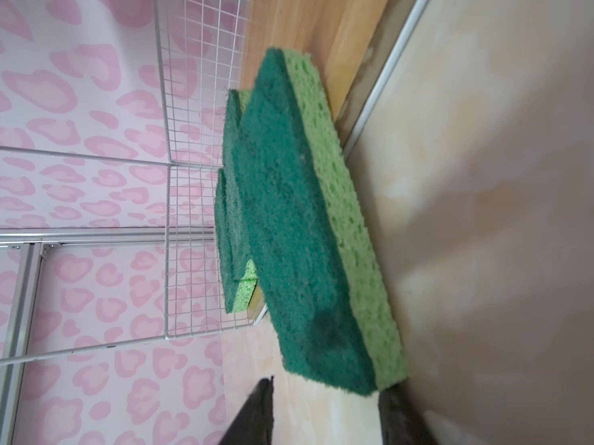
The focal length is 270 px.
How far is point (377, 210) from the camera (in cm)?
10.2
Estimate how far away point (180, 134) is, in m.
0.489
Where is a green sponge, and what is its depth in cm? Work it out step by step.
Location: (319, 277)
Edges: (257, 74), (354, 391)
Span in the image = sqrt((354 - 257)^2 + (391 - 74)^2) = 332 px
True span ≈ 11.6 cm
Distance = focal length * true span / span in the image = 270 * 11.6 / 332 = 9.4 cm
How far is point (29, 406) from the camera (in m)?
0.548
